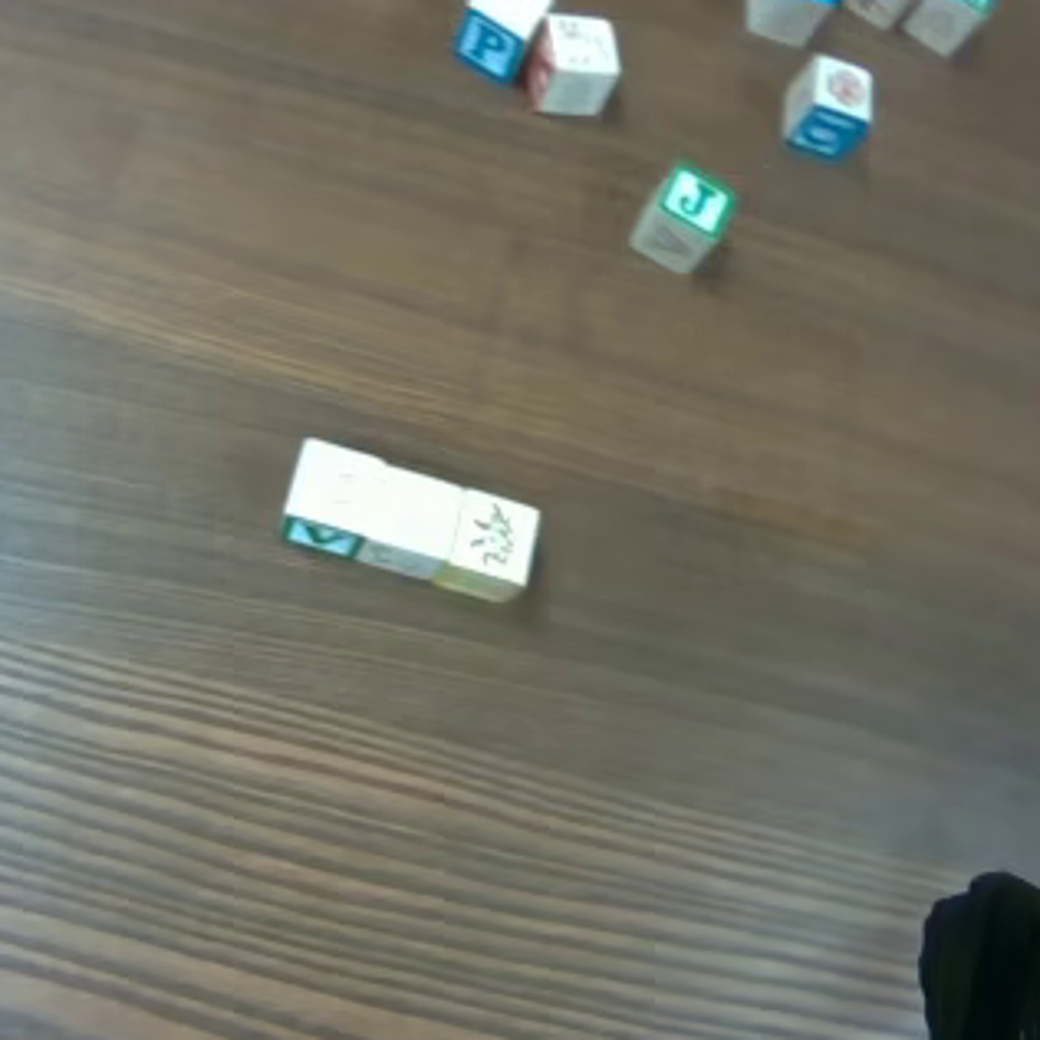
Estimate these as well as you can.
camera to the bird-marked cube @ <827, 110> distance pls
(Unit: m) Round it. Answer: 0.50 m
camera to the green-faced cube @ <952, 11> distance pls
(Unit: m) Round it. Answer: 0.55 m
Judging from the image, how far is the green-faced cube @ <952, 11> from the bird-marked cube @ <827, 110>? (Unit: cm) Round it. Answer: 12 cm
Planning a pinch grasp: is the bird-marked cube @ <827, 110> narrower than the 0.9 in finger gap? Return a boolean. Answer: false
